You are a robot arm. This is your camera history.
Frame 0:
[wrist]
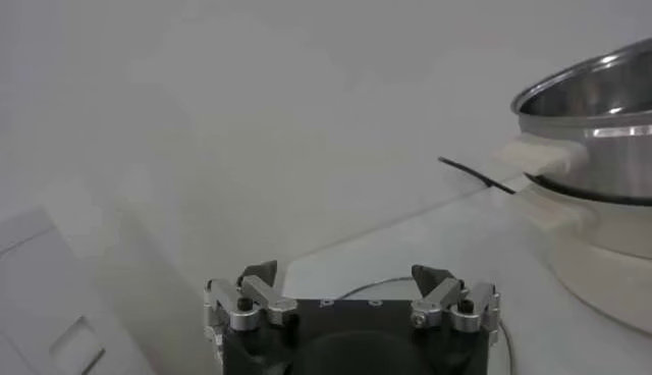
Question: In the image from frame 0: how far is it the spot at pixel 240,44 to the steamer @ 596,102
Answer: It's about 0.528 m.

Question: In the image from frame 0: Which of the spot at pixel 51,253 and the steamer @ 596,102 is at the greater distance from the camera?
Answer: The more distant is the spot at pixel 51,253.

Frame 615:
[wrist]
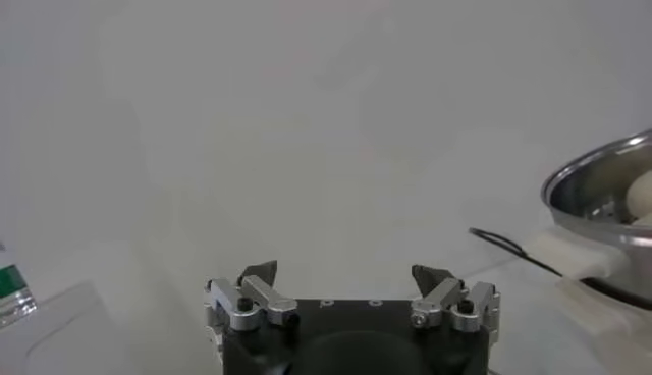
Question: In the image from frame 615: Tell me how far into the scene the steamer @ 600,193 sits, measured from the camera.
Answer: Around 0.413 m.

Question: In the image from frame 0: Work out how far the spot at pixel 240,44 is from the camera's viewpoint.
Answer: The spot at pixel 240,44 sits about 0.567 m away.

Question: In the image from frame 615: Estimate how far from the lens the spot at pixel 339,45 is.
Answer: It's 0.588 m away.

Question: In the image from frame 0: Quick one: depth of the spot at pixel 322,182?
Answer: The depth is 0.661 m.

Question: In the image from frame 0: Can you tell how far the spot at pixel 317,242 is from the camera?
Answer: Somewhere near 0.703 m.

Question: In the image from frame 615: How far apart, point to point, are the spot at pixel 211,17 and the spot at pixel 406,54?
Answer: Just about 0.348 m.

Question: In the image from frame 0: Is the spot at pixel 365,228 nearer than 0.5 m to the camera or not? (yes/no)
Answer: no

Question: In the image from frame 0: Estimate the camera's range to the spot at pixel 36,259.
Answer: It's about 0.500 m away.

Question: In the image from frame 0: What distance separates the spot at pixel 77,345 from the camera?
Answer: I'd say 0.516 m.

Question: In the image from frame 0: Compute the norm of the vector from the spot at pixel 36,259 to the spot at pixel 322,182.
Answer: Close to 0.473 m.

